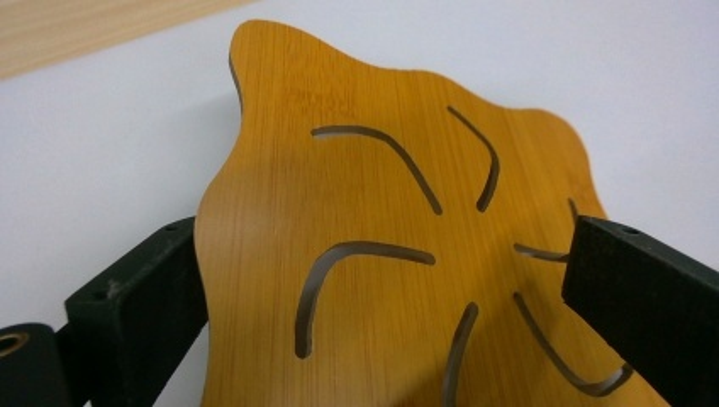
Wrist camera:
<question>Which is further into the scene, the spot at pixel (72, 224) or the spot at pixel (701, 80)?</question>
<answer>the spot at pixel (701, 80)</answer>
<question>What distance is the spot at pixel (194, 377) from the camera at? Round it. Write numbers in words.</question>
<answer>ten centimetres</answer>
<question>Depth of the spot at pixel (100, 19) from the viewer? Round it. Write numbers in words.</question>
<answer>twenty centimetres</answer>
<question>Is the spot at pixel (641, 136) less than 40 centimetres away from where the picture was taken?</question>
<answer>yes</answer>
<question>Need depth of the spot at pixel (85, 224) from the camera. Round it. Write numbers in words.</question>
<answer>thirteen centimetres</answer>
